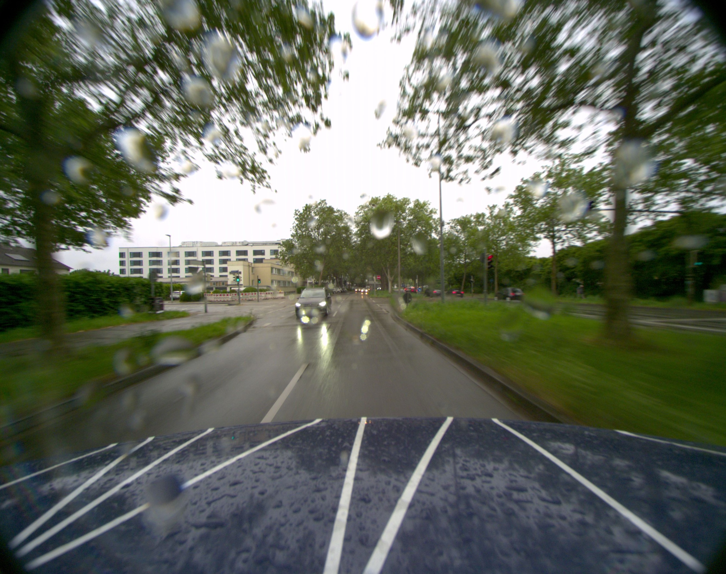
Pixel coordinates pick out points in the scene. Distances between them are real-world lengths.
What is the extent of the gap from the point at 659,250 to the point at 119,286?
38.8 metres

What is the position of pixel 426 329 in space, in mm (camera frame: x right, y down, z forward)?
(2006, 1291, 8263)

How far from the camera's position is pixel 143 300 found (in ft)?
53.3

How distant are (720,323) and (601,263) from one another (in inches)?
544

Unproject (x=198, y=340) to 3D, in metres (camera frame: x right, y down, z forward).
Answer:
(-5.04, 1.53, 7.73)

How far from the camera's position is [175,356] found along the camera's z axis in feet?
20.3

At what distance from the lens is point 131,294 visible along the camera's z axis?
15.5 meters

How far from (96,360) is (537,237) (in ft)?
112

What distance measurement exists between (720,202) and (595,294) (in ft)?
51.9

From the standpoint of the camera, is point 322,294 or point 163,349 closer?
point 163,349

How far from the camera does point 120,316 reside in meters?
15.0

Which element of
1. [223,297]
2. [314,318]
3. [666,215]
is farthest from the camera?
[223,297]

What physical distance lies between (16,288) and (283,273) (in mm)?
53184

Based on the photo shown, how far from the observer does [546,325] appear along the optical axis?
30.5ft

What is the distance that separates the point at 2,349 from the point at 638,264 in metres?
35.5

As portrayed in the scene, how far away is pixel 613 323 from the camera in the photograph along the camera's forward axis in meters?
4.84

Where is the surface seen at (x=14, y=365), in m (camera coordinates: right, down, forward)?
(-7.38, 1.60, 5.38)

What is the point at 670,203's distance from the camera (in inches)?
662

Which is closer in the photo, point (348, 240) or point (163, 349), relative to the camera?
point (163, 349)

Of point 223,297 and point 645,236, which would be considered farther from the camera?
point 223,297

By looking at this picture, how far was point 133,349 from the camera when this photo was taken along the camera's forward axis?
249 inches

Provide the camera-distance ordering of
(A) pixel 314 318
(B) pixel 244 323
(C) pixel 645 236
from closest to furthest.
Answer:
(B) pixel 244 323, (A) pixel 314 318, (C) pixel 645 236

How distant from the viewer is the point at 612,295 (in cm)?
487
